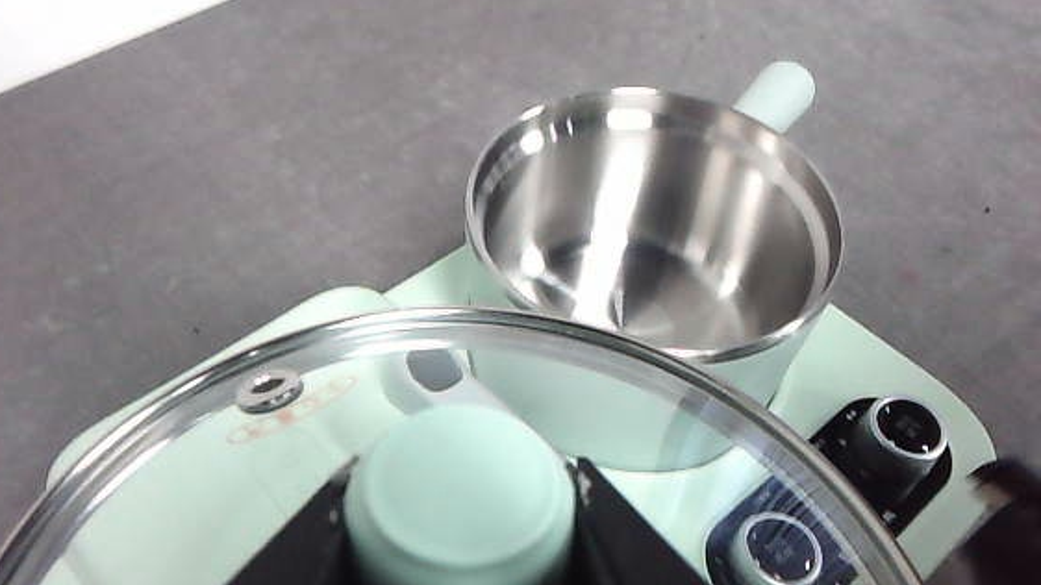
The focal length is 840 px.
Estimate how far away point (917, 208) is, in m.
0.554
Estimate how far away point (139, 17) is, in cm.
66.3
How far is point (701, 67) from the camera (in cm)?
65.0
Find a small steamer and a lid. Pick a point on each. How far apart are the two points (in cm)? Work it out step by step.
Small steamer: pixel (784, 182), depth: about 38.0 cm
Lid: pixel (189, 476), depth: about 16.0 cm
Offset across the image: about 21.4 cm
Depth offset = 38.0 - 16.0 = 22.0 cm
Straight-line distance = sqrt(offset across the image^2 + depth offset^2) = sqrt(21.4^2 + 22.0^2) = 30.7 cm
